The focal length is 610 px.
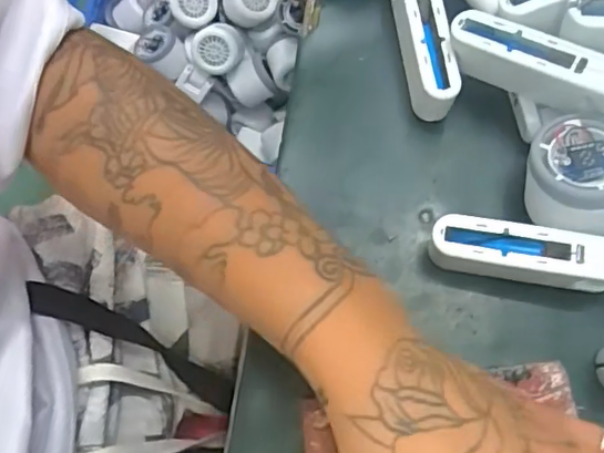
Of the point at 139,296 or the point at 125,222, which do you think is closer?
the point at 125,222

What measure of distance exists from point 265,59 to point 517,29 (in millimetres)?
492

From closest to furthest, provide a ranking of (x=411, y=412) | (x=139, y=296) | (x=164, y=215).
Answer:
(x=411, y=412), (x=164, y=215), (x=139, y=296)

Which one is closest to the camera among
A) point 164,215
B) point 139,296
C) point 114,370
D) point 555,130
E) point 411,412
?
point 411,412

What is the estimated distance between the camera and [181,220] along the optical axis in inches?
11.04

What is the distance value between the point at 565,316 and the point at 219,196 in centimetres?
20.6

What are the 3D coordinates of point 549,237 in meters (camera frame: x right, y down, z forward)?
(0.130, 0.006, 0.315)

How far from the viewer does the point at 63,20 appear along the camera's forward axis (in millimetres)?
302

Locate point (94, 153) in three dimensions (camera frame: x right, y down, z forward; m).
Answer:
(-0.095, -0.035, 0.293)

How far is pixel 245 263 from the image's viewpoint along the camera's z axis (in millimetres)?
266

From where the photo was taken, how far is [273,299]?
0.260 metres

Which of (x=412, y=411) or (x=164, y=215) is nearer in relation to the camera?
(x=412, y=411)

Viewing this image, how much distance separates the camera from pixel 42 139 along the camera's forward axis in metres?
0.304

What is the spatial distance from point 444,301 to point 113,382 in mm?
255

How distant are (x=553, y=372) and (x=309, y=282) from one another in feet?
0.439

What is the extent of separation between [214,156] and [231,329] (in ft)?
0.889

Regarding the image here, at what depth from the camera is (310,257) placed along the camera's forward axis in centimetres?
26.6

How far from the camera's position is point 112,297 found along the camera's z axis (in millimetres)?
504

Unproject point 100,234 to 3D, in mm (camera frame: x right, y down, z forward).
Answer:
(-163, 4, 528)

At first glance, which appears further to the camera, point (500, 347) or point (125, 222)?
point (500, 347)

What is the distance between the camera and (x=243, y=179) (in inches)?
11.26

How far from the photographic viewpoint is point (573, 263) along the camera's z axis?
30.8 centimetres

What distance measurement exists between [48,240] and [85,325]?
77mm
